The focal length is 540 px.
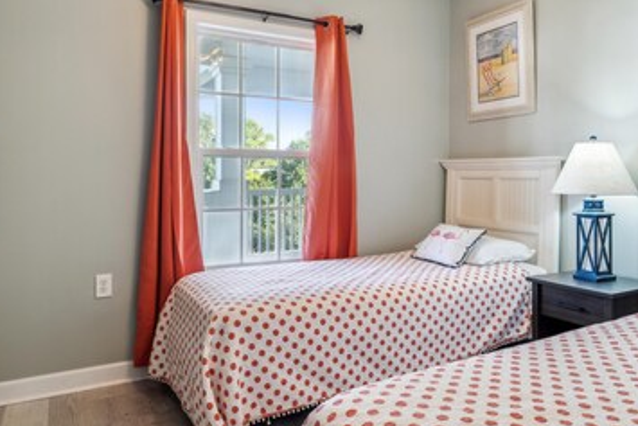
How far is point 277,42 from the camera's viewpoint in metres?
3.47

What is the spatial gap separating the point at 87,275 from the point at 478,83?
8.96ft

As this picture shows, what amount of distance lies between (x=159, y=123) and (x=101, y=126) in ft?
1.00

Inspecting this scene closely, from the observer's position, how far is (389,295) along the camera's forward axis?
2610 mm

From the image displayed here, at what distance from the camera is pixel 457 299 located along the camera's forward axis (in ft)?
8.96

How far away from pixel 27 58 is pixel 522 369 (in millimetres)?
2764

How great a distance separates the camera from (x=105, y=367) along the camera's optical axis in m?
3.15

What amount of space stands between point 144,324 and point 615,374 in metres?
2.44

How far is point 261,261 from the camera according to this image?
3.57 metres

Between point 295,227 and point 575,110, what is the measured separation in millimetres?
1909

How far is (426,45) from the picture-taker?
393 cm

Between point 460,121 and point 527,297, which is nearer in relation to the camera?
point 527,297

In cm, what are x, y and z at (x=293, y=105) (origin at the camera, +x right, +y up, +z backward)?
(-15, 72, -361)

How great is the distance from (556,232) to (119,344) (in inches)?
100

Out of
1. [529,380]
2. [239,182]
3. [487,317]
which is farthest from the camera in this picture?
[239,182]

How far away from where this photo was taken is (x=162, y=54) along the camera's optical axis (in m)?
3.05

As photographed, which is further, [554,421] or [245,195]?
[245,195]

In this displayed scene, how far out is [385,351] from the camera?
255 cm

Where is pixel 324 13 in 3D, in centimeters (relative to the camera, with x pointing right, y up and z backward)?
(5, 133, -356)

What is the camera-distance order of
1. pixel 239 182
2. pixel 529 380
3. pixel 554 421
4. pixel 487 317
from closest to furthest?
pixel 554 421
pixel 529 380
pixel 487 317
pixel 239 182

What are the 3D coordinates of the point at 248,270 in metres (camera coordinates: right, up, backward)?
(-0.37, -0.31, -3.12)

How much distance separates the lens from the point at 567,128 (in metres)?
3.04
